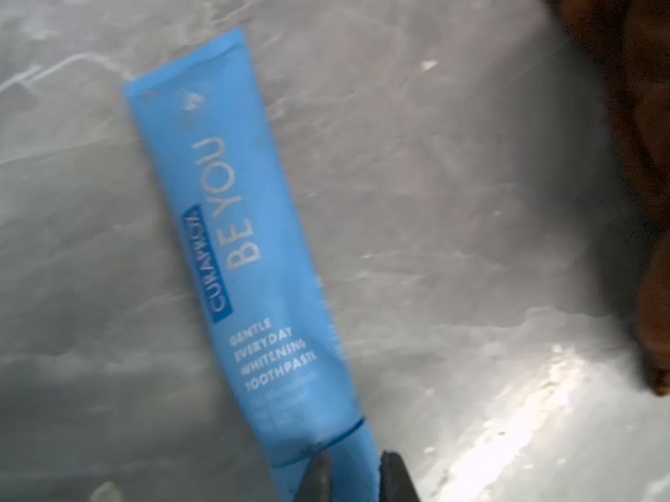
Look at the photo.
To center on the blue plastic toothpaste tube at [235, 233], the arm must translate left.
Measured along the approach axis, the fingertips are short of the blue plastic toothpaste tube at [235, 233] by 1.6 inches.
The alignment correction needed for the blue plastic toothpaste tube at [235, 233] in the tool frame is 1.5 inches left and 1.5 inches up.
